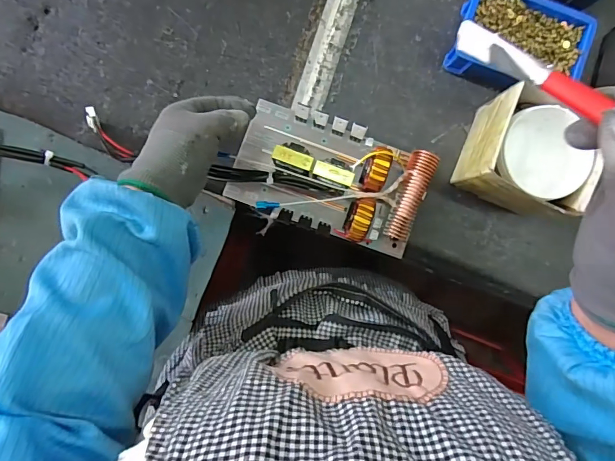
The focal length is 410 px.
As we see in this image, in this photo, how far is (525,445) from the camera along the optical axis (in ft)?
0.702

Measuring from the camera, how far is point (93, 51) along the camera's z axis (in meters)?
0.480

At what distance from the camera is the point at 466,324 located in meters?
1.008

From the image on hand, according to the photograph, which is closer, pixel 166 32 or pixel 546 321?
pixel 546 321

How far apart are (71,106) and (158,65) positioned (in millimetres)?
110

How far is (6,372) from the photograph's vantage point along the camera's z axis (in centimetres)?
25.8

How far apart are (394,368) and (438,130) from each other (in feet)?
1.055

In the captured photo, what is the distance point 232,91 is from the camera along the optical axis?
1.597ft

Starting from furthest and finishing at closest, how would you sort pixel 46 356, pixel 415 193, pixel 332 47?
pixel 332 47 → pixel 415 193 → pixel 46 356

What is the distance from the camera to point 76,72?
48.1cm

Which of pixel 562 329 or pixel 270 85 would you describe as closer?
pixel 562 329

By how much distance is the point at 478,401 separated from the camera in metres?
0.241

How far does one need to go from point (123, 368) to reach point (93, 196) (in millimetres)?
132

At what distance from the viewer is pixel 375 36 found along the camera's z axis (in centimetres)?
49.0

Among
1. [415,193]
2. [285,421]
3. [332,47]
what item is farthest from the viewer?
[332,47]

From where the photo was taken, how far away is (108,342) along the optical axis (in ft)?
0.972

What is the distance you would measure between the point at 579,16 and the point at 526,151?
0.595 feet

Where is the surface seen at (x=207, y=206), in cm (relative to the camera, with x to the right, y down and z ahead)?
(-11.7, -3.0, 49.3)

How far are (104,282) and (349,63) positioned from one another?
1.189 feet

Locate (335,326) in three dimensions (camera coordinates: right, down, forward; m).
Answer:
(0.026, 0.083, 0.368)

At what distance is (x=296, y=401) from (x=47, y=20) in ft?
1.718

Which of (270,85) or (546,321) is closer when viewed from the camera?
(546,321)

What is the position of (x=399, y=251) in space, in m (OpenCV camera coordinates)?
(0.111, 0.024, 0.486)
